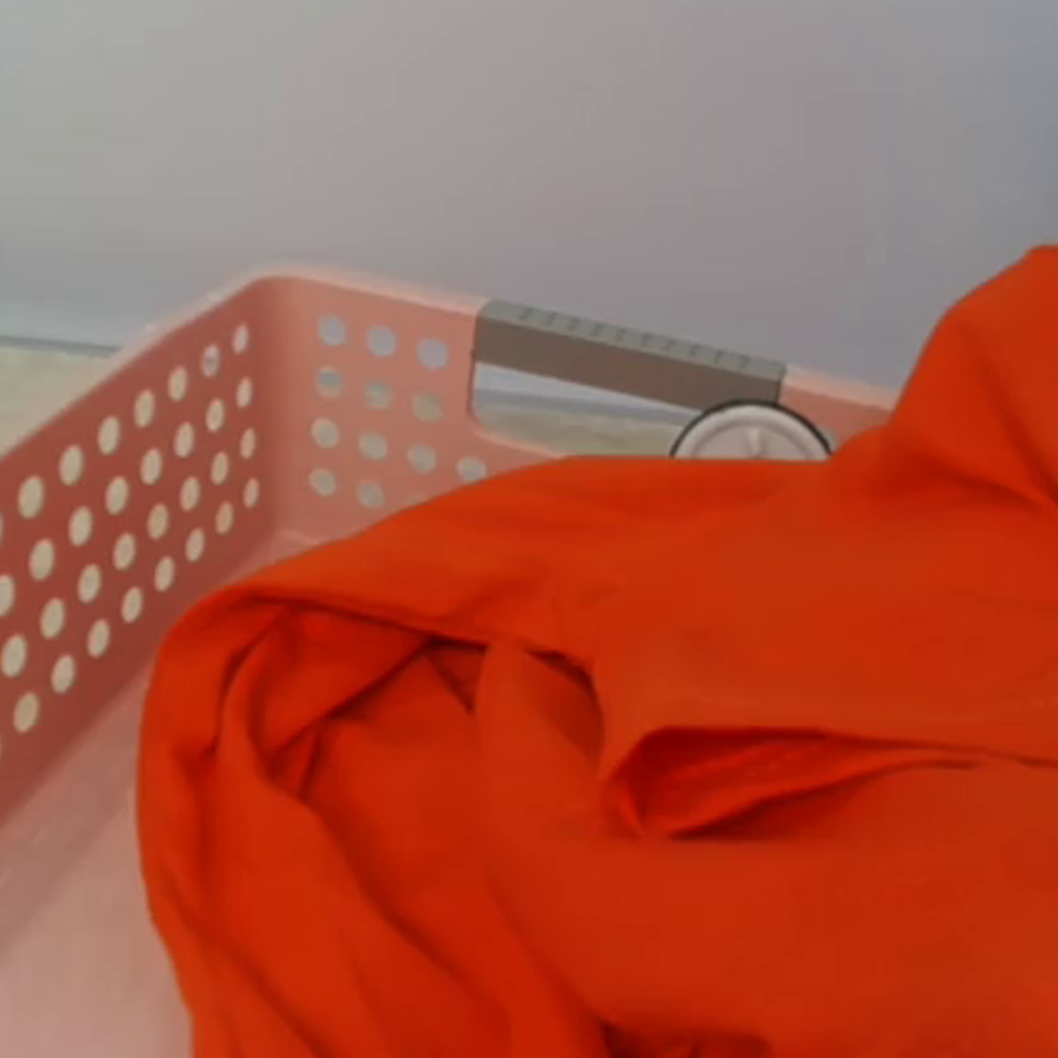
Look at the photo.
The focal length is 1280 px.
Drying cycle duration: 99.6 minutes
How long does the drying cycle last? 99.6 minutes
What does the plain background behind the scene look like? It is a smooth, pale grayish surface, like a wall.
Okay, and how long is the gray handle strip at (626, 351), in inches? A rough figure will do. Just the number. 3
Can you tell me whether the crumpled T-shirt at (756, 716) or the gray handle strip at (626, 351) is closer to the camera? crumpled T-shirt
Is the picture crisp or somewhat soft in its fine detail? Somewhat soft
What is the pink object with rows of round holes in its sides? It is a plastic basket.
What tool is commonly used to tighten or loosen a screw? A screwdriver
